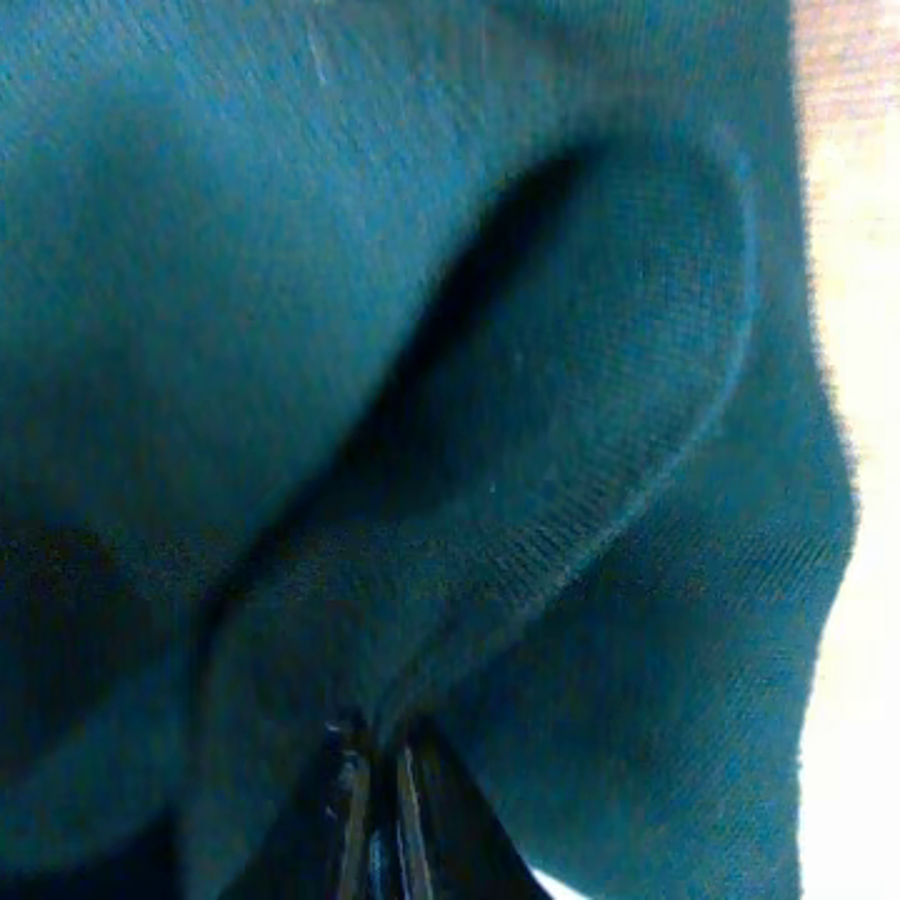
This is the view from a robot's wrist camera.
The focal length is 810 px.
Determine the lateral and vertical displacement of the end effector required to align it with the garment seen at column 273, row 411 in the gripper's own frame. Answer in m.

left by 0.018m, then up by 0.026m

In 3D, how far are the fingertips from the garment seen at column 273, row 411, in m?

approx 0.050m

